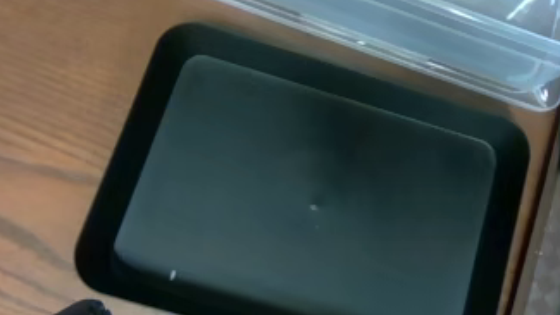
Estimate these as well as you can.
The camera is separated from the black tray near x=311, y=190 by four hundred five millimetres.
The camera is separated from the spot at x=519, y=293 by three hundred eighty-nine millimetres.
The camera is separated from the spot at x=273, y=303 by three hundred ninety-two millimetres.
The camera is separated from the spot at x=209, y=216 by four hundred four millimetres.
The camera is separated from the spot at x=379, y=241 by three hundred ninety-eight millimetres.
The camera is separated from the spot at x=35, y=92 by four hundred twenty-six millimetres.
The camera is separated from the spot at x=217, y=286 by three hundred ninety-five millimetres.
